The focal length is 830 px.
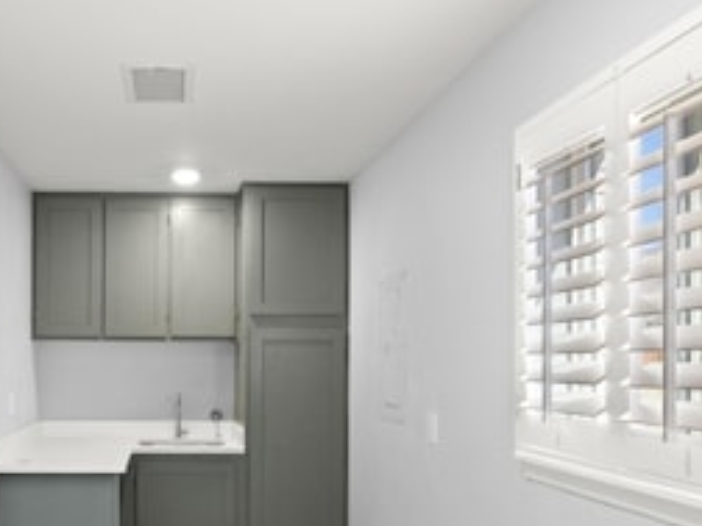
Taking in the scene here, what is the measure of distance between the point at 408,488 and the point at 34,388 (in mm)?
2545

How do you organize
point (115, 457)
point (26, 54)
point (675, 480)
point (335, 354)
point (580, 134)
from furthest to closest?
point (335, 354) → point (115, 457) → point (26, 54) → point (580, 134) → point (675, 480)

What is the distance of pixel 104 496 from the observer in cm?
373

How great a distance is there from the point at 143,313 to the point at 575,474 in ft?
10.8

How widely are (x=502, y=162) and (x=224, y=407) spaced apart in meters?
3.03

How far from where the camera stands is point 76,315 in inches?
190

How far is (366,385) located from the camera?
14.5 ft

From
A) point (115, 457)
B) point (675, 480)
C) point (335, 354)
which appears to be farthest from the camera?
point (335, 354)

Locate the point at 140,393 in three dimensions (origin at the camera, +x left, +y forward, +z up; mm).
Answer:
(1360, 5146, -841)

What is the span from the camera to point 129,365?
16.9 feet

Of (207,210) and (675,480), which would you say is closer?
(675,480)

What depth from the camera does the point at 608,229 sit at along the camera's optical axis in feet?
6.88

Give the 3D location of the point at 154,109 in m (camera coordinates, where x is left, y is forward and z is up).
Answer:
(0.82, 3.39, 0.62)

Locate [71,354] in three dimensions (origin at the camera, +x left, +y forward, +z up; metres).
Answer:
(1.80, 5.08, -0.58)

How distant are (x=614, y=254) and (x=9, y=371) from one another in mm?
3239

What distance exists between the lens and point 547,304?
2.40 m

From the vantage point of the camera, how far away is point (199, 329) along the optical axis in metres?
4.99

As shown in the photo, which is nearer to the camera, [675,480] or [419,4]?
[675,480]

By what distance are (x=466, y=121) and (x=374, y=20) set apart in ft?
2.04

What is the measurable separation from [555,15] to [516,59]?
0.26m

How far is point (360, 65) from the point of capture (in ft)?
10.0

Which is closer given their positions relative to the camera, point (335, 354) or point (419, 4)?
point (419, 4)

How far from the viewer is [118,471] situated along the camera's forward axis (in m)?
3.73
